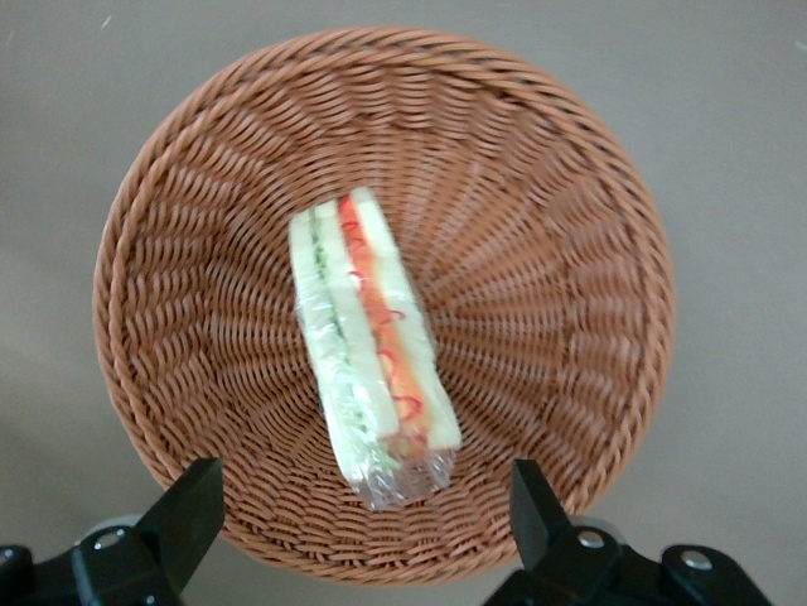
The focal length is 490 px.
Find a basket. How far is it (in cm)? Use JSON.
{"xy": [555, 227], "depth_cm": 27.3}
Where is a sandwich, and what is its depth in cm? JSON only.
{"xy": [371, 340], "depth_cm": 21.6}
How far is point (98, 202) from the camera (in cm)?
29.2
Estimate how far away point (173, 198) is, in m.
0.25
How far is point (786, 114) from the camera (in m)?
0.27
